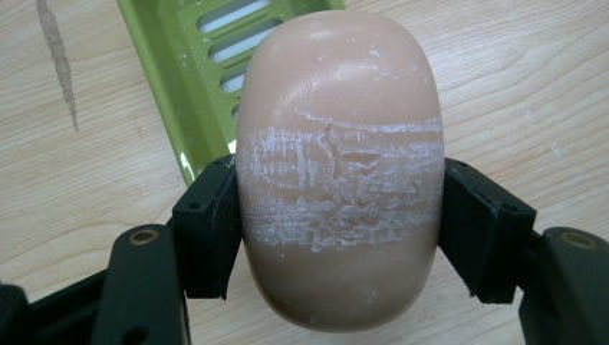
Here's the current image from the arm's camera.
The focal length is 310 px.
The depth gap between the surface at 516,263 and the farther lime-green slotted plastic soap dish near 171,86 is 3.0 in.
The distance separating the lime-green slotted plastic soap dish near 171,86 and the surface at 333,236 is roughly 4.6 in.
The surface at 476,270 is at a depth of 2.8 in.
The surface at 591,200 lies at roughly 6.1 in from the camera.
